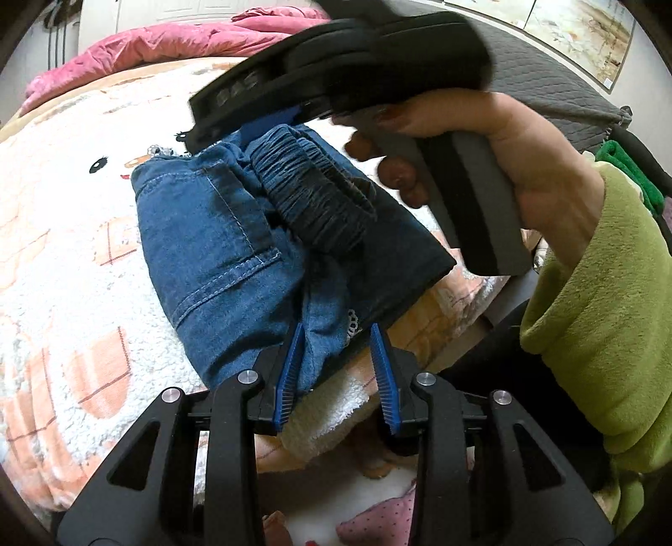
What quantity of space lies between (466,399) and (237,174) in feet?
0.51

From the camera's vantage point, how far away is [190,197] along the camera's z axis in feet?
0.41

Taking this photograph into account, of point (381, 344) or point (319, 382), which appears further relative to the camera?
point (319, 382)

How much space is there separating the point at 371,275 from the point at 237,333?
0.289ft

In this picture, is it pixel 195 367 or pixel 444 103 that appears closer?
pixel 444 103

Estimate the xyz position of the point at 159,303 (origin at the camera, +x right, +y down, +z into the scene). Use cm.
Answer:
(-10.3, 2.1, 12.5)

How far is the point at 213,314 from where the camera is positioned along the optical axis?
0.334ft

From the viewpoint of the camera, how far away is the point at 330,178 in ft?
0.47

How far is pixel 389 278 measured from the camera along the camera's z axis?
15.9cm

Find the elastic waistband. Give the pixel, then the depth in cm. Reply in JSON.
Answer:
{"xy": [315, 197], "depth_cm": 13.4}

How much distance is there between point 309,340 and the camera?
11.5 cm

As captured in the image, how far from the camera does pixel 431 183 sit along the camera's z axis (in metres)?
0.11

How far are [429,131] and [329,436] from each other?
0.17m

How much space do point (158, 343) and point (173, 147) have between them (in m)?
0.22

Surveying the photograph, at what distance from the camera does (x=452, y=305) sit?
211 millimetres

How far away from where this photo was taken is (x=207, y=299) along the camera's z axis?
10.4cm

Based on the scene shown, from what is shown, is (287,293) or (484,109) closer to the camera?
(484,109)

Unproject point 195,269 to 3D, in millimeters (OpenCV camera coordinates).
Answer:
(-66, 1, 108)
